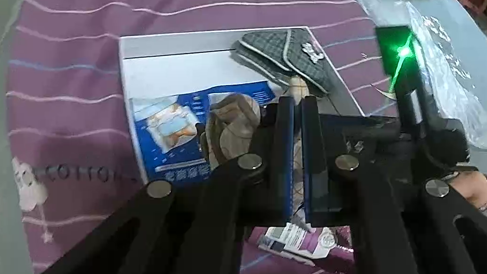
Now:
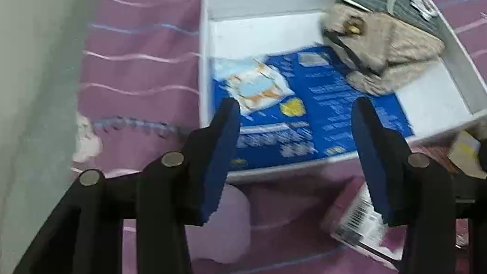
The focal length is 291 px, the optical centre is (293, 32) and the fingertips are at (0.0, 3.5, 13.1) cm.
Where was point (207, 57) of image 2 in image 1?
[128, 98]
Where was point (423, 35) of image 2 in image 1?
[312, 76]
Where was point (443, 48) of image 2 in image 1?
[328, 86]
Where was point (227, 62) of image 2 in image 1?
[144, 102]
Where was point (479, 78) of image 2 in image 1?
[359, 110]
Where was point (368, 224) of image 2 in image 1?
[288, 234]
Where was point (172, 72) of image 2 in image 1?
[96, 114]
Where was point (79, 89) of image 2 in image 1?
[9, 133]
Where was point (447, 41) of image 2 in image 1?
[332, 80]
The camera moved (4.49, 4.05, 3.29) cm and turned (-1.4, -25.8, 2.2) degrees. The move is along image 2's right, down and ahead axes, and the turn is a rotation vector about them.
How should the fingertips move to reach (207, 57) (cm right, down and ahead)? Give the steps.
In image 1: (128, 98)
Lens distortion: too large to triangulate
Depth ≈ 26.2 cm
Right of the camera ≈ -8.0 cm
Down from the camera ≈ 2.3 cm
From the fingertips = (right, down, depth) - fingertips = (-8.0, 2.3, 26.2) - (0.0, 3.5, 13.1) = (-8.0, -1.2, 13.1) cm
Would closing now pinch that exact spot? no
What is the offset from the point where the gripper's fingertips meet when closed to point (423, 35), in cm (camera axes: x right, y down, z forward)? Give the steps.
In image 1: (312, 76)
Lens distortion: too large to triangulate
Depth ≈ 27.1 cm
Right of the camera ≈ 13.1 cm
Down from the camera ≈ 0.3 cm
From the fingertips = (right, down, depth) - fingertips = (13.1, 0.3, 27.1) - (0.0, 3.5, 13.1) = (13.1, -3.2, 14.0) cm
Would closing now pinch that exact spot? no
